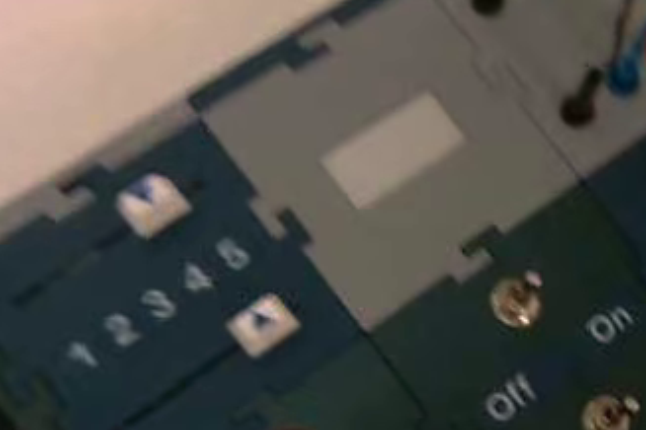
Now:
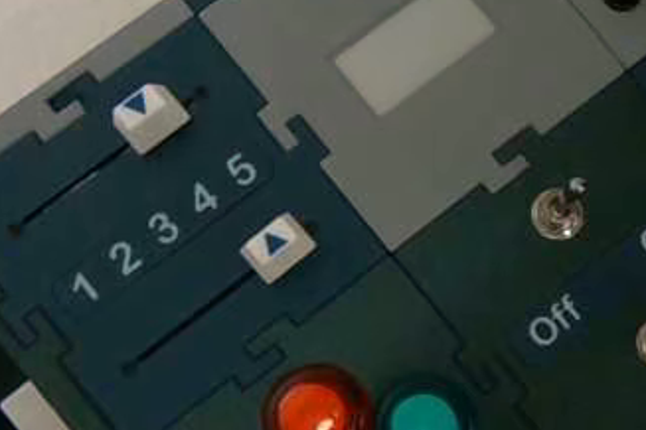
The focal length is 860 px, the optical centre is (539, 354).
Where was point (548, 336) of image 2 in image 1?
[504, 411]
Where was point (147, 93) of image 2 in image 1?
[152, 184]
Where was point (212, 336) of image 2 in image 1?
[198, 403]
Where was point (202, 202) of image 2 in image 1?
[196, 282]
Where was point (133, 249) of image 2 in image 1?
[129, 322]
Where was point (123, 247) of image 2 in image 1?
[120, 319]
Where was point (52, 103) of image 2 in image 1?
[63, 189]
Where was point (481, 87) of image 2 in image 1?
[451, 189]
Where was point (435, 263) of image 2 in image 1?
[404, 343]
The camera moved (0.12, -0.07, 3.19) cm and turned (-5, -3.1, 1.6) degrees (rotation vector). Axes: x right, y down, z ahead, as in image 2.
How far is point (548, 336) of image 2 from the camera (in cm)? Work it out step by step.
Same point in image 1: (504, 411)
Lens distortion: small
Corrected for the turn = (504, 411) rotated by (5, 3.1, -1.6) degrees = (551, 336)
Shift in x = 551 − 548 = 3 px, too small to triangulate
Depth by eye ≈ 27.6 cm
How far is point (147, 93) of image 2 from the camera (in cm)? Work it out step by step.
Same point in image 1: (152, 184)
Lens distortion: small
Corrected for the turn = (152, 184) rotated by (5, 3.1, -1.6) degrees = (194, 120)
Shift in x = 194 − 147 = 47 px
Pixels from centre = 194 − 539 = -345 px
Depth = (focal length × move right − pixels from centre × move ahead) ÷ shift = (860 × 0.12 − (-345) × 3.19) ÷ 47 = (103.2 − (-1100.55)) ÷ 47 = 1203.75 ÷ 47 = 25.6 cm
